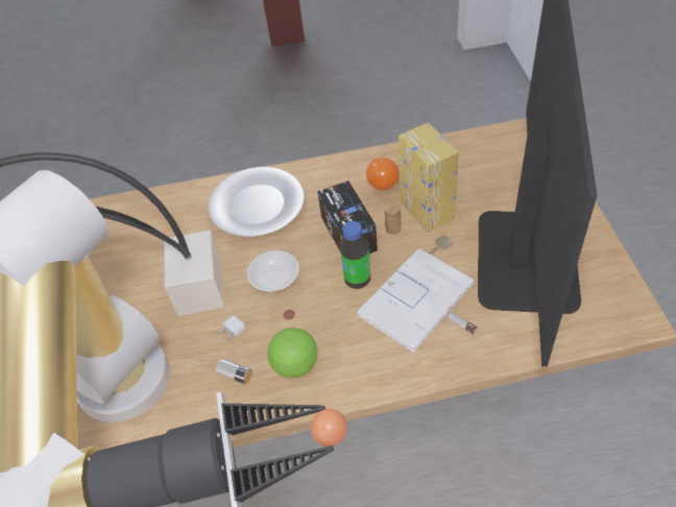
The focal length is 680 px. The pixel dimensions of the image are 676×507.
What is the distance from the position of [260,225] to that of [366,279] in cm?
24.1

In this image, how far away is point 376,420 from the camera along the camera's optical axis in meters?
1.85

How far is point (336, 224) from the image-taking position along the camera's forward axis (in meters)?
1.17

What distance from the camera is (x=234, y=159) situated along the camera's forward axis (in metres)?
2.58

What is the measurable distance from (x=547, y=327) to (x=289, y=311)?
443 mm

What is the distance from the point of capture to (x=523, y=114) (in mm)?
2607

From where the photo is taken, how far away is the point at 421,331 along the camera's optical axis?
1.09 metres

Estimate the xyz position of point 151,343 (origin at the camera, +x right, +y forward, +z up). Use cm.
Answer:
(-27.4, 103.0, -13.3)

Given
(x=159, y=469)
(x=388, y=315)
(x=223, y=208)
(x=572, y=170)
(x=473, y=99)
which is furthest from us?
(x=473, y=99)

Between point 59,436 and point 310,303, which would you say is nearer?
point 59,436

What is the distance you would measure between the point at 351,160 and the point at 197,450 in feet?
2.61

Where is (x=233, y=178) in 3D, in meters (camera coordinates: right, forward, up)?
(-0.204, 1.354, 0.146)

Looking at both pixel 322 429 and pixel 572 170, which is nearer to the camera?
pixel 322 429

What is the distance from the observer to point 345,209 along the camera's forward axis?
1.20 meters

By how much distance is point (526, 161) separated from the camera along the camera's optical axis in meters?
0.99

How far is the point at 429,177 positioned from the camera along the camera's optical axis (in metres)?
1.13

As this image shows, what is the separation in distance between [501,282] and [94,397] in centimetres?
65.9

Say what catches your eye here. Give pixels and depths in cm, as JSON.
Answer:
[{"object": "battery", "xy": [462, 322], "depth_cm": 109.3}, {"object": "ball", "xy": [329, 427], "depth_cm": 71.6}, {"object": "book", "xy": [415, 298], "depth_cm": 113.6}]
